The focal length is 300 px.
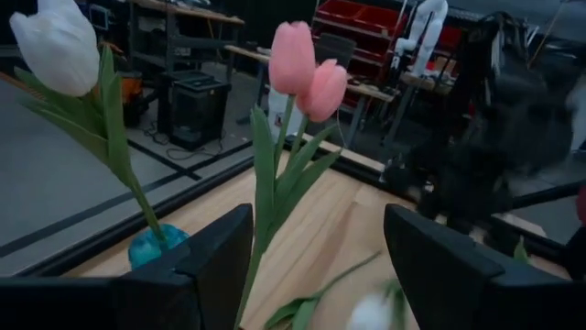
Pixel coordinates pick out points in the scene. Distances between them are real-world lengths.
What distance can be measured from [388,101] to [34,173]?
2.602 meters

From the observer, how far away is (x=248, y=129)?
3108mm

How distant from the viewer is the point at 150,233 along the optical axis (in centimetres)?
33.1

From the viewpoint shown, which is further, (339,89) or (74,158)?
(74,158)

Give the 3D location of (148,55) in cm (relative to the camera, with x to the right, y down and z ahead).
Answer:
(-169.1, -129.6, 340.3)

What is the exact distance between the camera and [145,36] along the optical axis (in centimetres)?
337.3

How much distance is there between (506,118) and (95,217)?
1.812 m

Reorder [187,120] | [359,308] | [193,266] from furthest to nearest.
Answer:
[187,120] > [359,308] > [193,266]

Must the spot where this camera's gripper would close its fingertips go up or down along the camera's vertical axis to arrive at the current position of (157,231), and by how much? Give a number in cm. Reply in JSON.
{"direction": "down", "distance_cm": 5.0}

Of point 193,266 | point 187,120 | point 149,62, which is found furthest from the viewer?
point 149,62

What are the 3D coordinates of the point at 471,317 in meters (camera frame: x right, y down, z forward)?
(0.038, 0.032, 0.063)

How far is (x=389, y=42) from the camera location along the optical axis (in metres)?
3.427

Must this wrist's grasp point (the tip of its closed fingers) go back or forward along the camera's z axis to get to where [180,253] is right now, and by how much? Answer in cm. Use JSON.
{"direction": "back", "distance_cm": 4.2}

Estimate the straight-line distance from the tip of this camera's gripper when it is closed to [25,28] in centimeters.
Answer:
17.4

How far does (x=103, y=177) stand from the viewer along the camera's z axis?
1.862 metres

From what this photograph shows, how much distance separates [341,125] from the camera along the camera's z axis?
3.583 metres

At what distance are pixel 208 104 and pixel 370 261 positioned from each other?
7.155 feet

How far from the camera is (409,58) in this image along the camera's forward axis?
2394mm

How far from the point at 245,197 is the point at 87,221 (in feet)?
4.436

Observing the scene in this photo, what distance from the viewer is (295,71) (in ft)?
0.633

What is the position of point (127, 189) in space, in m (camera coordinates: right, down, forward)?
(-1.028, 0.134, 1.810)

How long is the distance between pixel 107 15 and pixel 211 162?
2.243m

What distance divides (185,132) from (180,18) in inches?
63.89

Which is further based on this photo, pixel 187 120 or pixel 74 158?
pixel 187 120

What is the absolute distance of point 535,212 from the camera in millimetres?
2875

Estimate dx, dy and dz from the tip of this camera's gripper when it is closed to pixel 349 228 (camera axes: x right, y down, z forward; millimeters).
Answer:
(99, 103, 482)
